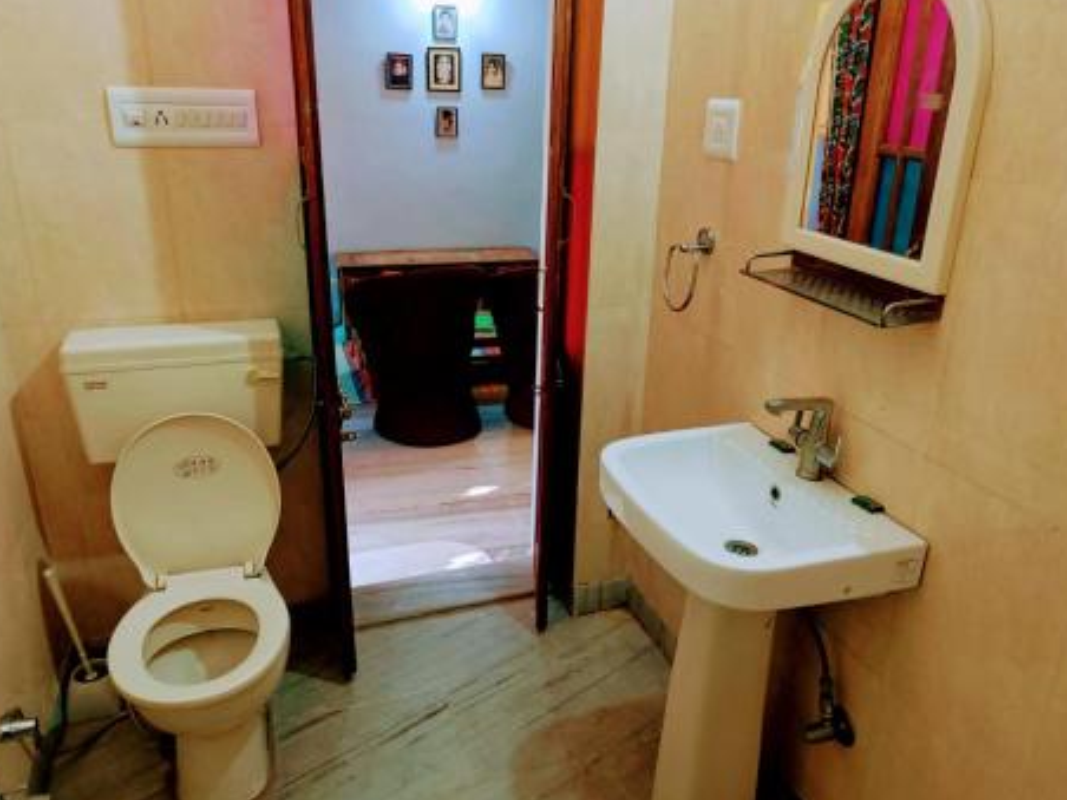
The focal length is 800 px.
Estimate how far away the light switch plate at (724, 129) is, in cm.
178.2
